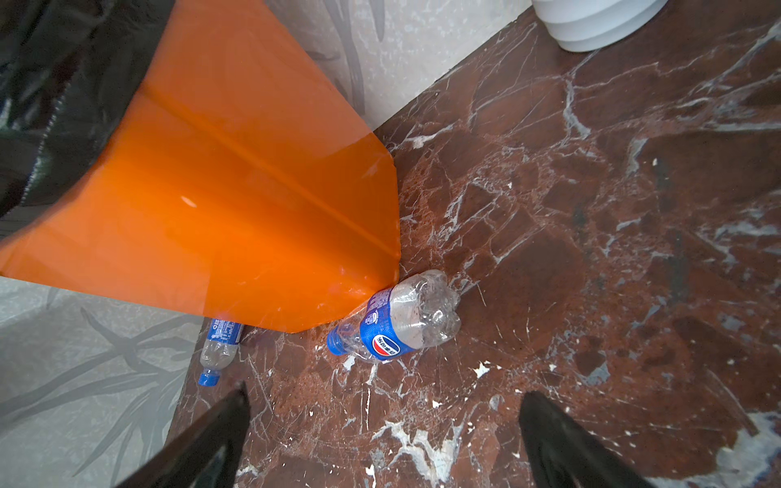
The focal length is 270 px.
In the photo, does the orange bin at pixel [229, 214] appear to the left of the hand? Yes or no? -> Yes
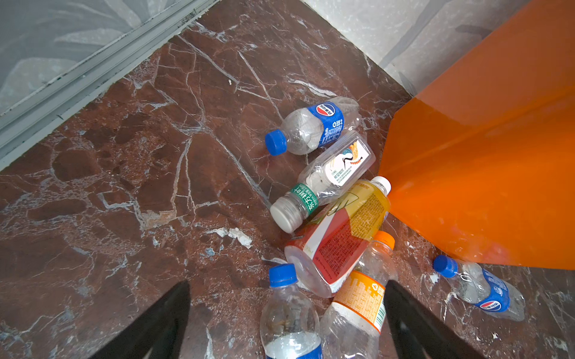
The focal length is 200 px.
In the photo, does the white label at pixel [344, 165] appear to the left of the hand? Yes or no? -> No
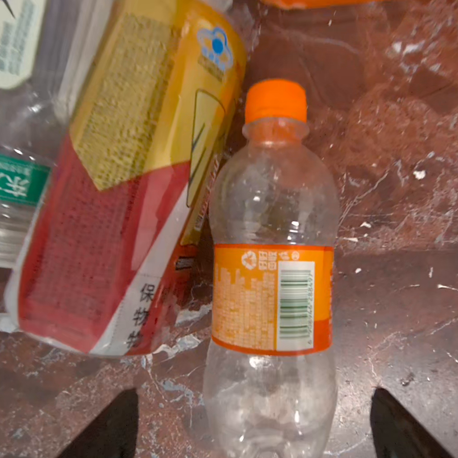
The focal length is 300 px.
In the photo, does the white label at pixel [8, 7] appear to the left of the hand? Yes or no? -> Yes
